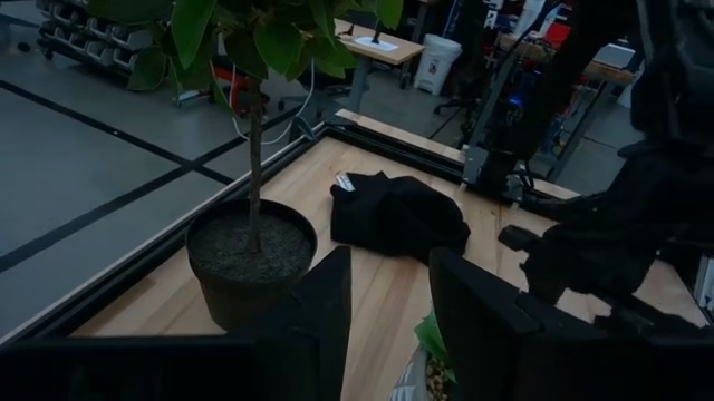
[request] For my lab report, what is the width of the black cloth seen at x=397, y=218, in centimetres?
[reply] Somewhere near 12.4 cm.
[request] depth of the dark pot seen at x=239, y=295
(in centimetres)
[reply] Maybe 30.7 cm.
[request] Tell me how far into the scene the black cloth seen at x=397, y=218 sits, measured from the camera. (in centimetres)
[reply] The black cloth seen at x=397, y=218 sits about 50.6 cm away.
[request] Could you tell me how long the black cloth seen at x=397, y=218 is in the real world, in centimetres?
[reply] Around 21.2 cm long.
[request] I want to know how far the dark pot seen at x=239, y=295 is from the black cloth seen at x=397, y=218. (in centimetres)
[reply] 25.9 cm or so.
